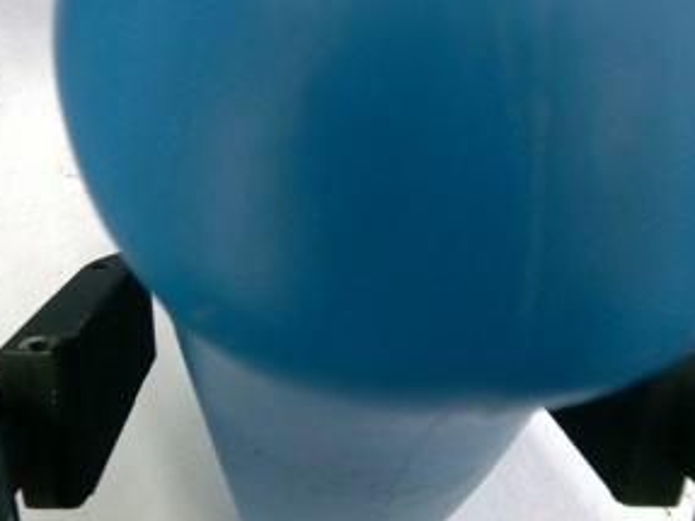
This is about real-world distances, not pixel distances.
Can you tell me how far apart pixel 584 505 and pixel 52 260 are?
0.211 meters

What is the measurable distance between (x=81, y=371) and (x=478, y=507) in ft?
0.468

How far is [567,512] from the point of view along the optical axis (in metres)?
0.174

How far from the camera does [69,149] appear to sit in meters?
0.238

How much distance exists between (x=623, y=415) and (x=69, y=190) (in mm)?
225

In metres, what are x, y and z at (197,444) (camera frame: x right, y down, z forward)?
(-0.050, 0.061, 0.170)

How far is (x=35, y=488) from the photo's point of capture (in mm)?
66

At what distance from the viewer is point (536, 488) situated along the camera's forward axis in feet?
0.579

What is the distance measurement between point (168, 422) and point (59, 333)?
0.388 ft

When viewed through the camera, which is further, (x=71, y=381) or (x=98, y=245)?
(x=98, y=245)

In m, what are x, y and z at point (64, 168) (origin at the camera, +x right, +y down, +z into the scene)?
(-0.132, -0.043, 0.231)

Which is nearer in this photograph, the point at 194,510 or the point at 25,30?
the point at 194,510

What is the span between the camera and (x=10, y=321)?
0.186 meters

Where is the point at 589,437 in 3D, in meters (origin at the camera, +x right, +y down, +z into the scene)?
(0.038, 0.028, 0.089)

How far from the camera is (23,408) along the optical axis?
0.207 ft

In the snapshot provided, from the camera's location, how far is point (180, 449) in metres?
0.169

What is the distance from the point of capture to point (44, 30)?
0.287 metres

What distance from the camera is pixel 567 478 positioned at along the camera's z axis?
179mm

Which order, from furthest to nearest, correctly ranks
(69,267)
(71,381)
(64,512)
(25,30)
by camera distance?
(25,30) → (69,267) → (64,512) → (71,381)

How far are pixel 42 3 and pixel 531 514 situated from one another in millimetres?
367

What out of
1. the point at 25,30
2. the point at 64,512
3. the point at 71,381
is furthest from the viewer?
the point at 25,30

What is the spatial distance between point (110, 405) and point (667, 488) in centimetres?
8.2
